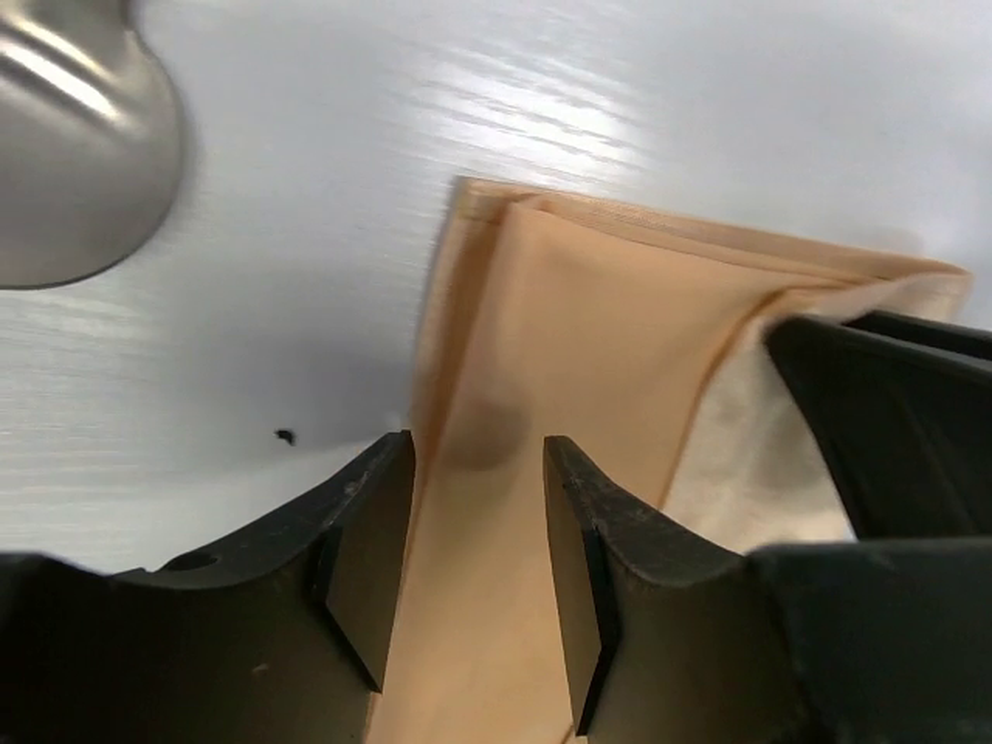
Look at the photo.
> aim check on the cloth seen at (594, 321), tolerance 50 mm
Yes.
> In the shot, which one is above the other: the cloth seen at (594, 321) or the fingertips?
The cloth seen at (594, 321).
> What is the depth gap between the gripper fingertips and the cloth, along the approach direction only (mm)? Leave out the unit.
34
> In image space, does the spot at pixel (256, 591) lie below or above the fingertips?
Below.
